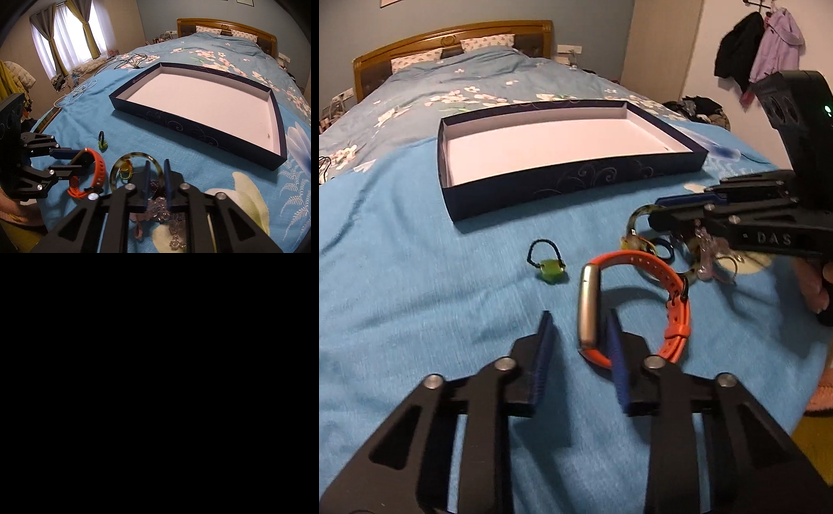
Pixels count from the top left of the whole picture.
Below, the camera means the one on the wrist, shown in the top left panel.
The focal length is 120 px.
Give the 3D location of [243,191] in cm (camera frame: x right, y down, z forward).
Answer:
(9.7, 6.2, 9.4)

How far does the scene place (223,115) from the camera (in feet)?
0.554

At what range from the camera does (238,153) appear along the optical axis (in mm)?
118

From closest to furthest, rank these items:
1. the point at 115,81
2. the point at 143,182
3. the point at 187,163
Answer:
the point at 143,182 → the point at 187,163 → the point at 115,81

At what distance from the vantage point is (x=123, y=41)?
1867 millimetres

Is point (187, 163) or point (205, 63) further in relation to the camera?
point (205, 63)

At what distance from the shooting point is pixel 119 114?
0.215 m

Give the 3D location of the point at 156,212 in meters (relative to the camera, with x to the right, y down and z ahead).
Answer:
(0.000, 0.073, 0.097)

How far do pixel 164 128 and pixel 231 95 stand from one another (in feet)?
0.517

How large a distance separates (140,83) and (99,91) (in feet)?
0.429

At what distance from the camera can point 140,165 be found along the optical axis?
142 millimetres

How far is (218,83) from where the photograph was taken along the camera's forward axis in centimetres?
23.0

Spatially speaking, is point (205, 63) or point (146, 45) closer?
point (205, 63)

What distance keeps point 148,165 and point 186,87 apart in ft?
0.642

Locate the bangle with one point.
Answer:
[118, 165]

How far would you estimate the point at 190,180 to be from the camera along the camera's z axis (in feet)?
0.390

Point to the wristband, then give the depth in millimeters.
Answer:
(96, 175), 112 millimeters

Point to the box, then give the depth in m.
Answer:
(194, 132), 0.142 m

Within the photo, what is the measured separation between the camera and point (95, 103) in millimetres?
264

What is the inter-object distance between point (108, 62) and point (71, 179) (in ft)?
7.928
